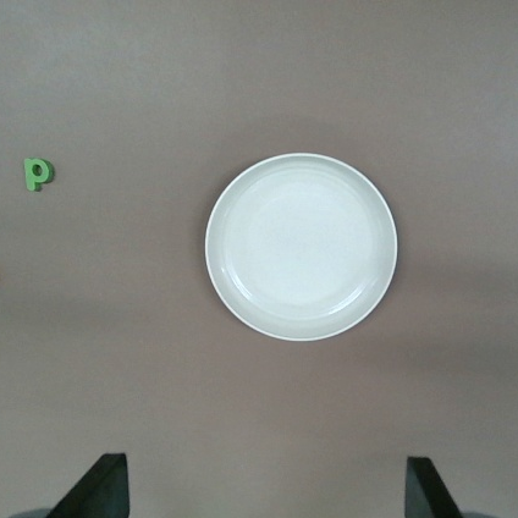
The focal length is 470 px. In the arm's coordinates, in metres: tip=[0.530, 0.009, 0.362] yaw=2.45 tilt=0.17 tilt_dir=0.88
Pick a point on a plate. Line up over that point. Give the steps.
Plate: at (301, 244)
Spot straight below the gripper: (288, 255)
Offset right in the image ≈ 0.014 m
Offset up in the image ≈ 0.011 m
Image right, in the arm's axes = (cos(yaw), sin(yaw)) = (cos(2.45), sin(2.45)) = (-0.770, 0.638)
Image up, in the arm's axes = (-sin(yaw), cos(yaw)) = (-0.638, -0.770)
Move = offset right × image right + offset up × image up = 0.014 × (-0.770, 0.638) + 0.011 × (-0.638, -0.770) = (-0.018, 0.000) m
New position = tip + move = (0.530, 0.009) + (-0.018, 0.000) = (0.512, 0.009) m
Length of the move = √((-0.018)² + 0.000²) = 0.018 m
Lined up before moving (within 0.02 m)? 0.018 < 0.02, so yes
